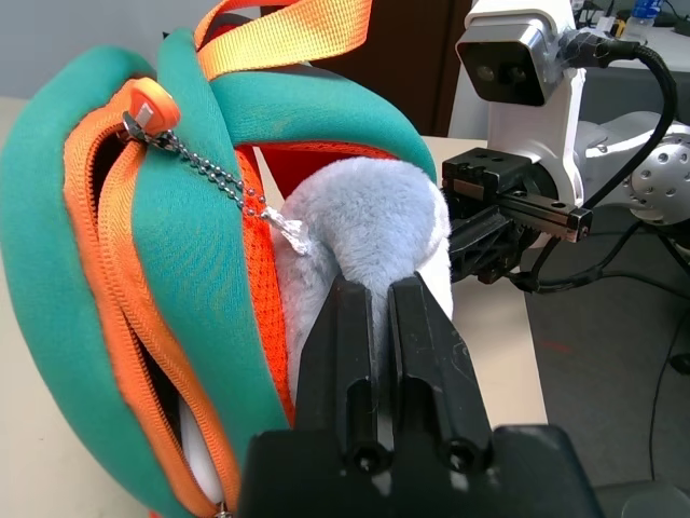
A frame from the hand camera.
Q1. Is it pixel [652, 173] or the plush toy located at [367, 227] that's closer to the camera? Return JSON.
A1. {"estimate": "plush toy located at [367, 227]"}

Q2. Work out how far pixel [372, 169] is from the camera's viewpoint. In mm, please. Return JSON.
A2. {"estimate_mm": 135}

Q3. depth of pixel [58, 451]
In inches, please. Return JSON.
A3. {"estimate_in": 10.9}

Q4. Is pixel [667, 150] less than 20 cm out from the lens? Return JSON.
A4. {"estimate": false}

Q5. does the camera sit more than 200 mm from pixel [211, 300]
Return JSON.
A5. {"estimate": false}

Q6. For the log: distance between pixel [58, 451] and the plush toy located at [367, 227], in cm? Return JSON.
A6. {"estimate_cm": 28.1}

